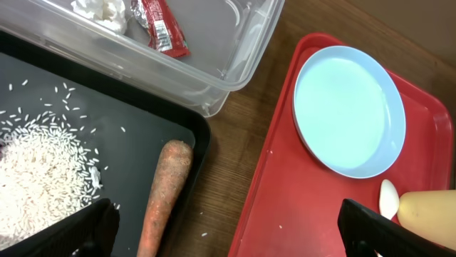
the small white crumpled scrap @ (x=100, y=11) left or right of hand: Left.
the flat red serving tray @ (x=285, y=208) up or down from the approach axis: Down.
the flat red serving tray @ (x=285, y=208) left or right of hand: Right.
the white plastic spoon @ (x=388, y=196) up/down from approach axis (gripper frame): Down by 156 mm.
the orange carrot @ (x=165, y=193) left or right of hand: Left.
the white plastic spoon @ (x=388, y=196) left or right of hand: Right.
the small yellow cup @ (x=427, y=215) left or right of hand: Right.
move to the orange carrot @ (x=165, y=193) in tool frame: Left by 60 mm / down by 83 mm / forward by 104 mm.
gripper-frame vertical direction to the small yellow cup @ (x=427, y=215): Down.
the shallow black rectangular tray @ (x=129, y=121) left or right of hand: Left.
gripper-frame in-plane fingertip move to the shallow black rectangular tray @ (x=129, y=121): Left by 109 mm / down by 34 mm.
